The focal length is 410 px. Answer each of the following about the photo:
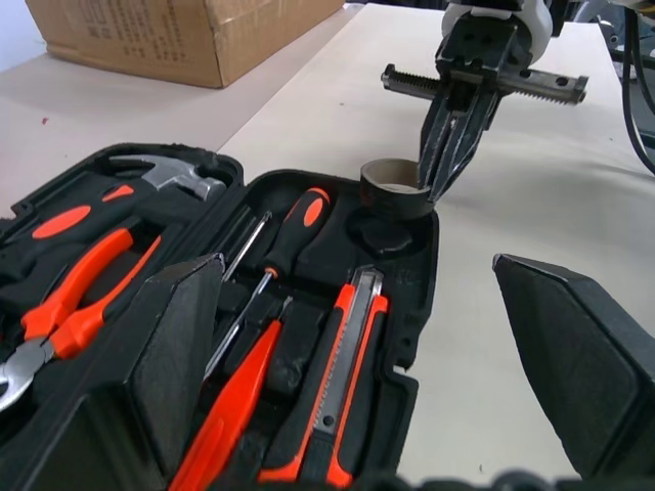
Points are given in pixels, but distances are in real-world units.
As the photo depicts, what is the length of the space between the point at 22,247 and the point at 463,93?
28.5 centimetres

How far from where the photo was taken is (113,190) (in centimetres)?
28.7

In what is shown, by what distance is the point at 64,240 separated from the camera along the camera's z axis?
0.813 ft

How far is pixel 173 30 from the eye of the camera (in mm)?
446

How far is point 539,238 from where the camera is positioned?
283 mm

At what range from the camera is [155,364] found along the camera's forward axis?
0.208 feet

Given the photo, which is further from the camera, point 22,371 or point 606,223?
point 606,223

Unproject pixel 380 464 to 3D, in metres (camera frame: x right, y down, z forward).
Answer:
(0.021, 0.090, 0.168)

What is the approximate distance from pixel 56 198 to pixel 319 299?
20.6 centimetres

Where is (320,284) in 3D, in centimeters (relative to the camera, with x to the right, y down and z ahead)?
(-0.5, 2.1, 23.5)

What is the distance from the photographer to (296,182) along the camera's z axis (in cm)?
29.9

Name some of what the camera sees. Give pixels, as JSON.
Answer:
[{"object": "small grey tape roll", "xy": [394, 188]}]

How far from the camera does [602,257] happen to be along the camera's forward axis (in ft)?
0.89

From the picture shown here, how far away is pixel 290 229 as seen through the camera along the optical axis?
26.1 cm

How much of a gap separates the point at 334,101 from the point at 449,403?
34.5 centimetres

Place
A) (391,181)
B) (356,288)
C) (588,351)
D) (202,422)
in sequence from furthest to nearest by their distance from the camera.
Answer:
1. (391,181)
2. (356,288)
3. (202,422)
4. (588,351)

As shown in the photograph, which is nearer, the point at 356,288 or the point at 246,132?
the point at 356,288

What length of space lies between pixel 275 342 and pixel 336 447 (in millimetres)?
60
